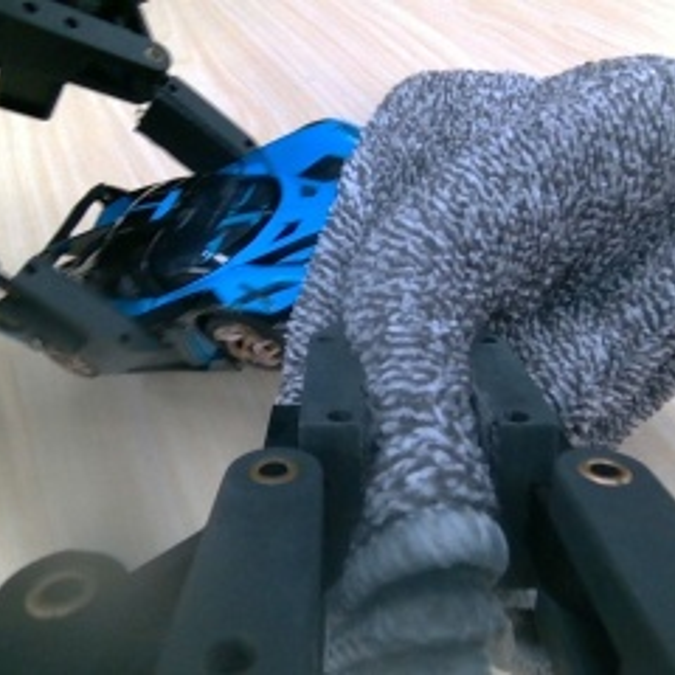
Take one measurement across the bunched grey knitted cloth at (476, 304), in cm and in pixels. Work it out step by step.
Actual size ≈ 7.2 cm
Opposite edges: (340, 194), (631, 428)
Size in the image = √((631 - 340)² + (428 - 194)²) = 373 px
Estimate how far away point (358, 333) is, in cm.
9.5
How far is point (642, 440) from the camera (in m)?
0.187
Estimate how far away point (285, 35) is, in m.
0.379
